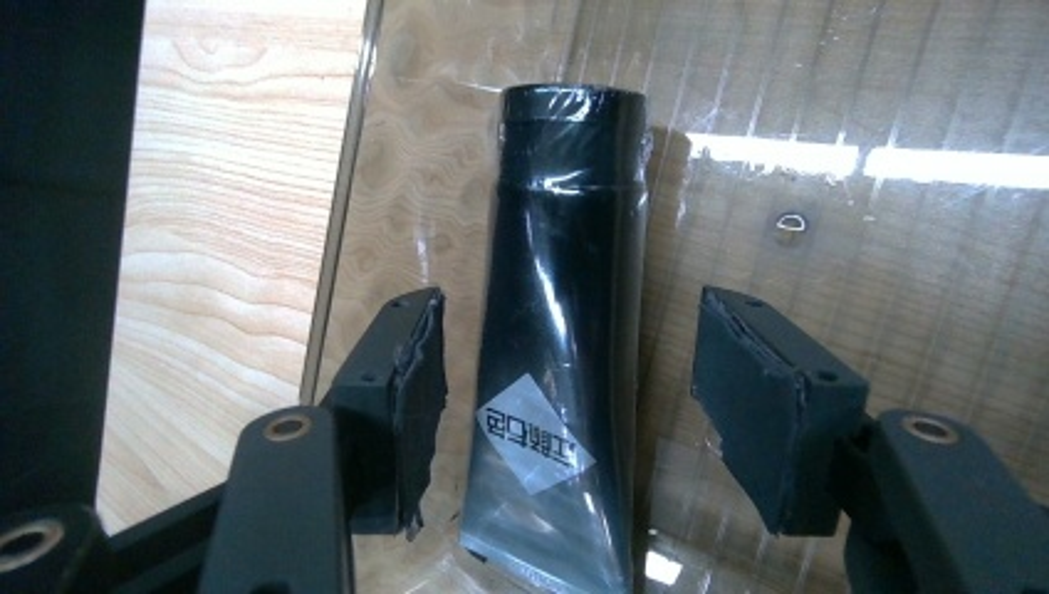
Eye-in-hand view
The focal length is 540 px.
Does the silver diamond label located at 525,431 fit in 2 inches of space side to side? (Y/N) Y
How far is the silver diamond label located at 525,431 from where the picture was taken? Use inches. 5.7
